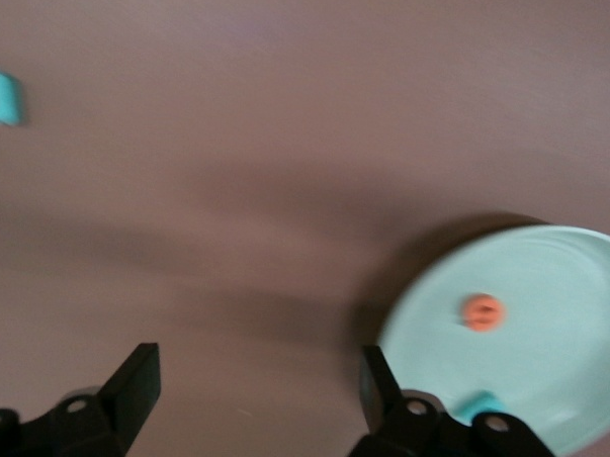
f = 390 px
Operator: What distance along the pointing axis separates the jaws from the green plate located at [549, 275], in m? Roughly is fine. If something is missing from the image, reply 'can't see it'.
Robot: 0.10
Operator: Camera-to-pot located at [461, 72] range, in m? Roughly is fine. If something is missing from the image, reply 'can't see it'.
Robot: can't see it
